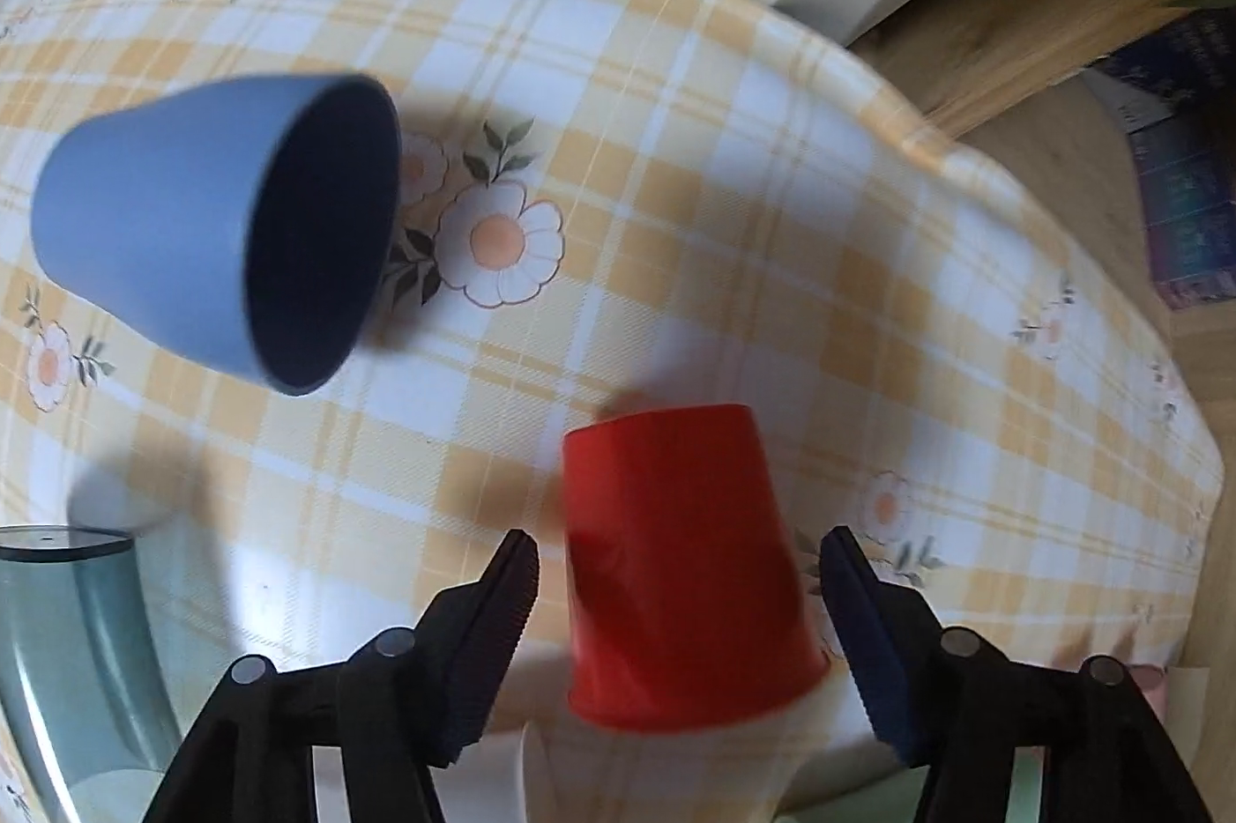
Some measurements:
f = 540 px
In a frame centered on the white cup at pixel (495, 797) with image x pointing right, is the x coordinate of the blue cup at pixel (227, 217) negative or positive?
negative
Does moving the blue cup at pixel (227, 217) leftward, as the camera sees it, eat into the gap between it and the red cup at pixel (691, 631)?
no
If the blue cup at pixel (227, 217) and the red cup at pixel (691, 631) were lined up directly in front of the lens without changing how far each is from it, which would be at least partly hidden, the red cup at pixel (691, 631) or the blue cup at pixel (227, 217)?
the red cup
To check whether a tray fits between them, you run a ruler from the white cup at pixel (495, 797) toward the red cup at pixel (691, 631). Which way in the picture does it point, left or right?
right
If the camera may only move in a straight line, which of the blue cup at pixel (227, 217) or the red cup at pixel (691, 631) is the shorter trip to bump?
the blue cup
